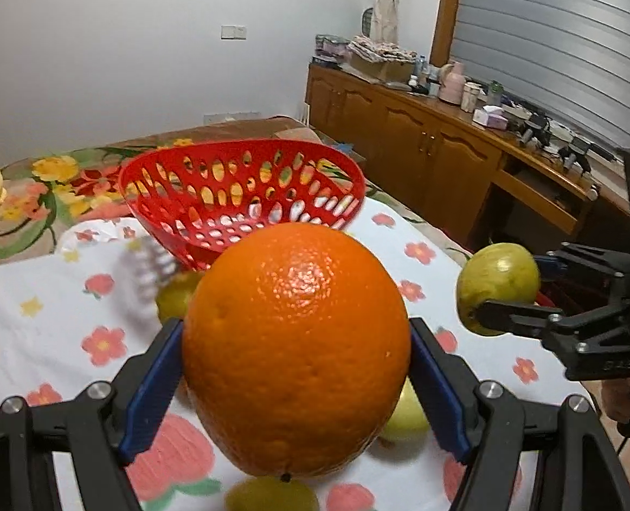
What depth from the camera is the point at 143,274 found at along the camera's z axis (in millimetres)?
322

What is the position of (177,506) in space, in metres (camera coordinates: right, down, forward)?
(-0.088, 0.171, 0.161)

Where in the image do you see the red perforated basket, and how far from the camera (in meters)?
(245,209), 0.430 meters

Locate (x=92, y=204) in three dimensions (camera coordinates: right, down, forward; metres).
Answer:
(-0.686, -0.147, 0.854)

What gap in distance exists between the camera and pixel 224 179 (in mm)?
415

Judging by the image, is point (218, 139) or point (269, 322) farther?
point (218, 139)

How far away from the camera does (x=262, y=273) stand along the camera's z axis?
88mm

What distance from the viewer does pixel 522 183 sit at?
1150mm

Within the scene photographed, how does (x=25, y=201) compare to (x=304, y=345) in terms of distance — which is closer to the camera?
(x=304, y=345)

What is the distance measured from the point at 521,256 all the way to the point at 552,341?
65 millimetres

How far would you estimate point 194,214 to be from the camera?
39.5 cm

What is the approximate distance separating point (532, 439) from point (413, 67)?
6.724ft

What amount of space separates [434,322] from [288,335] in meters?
0.297

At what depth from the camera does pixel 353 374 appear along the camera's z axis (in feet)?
0.260

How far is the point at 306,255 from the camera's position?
9.4 cm

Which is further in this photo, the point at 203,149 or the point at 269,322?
the point at 203,149

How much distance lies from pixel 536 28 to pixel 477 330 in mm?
1904

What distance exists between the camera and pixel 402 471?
0.682 feet
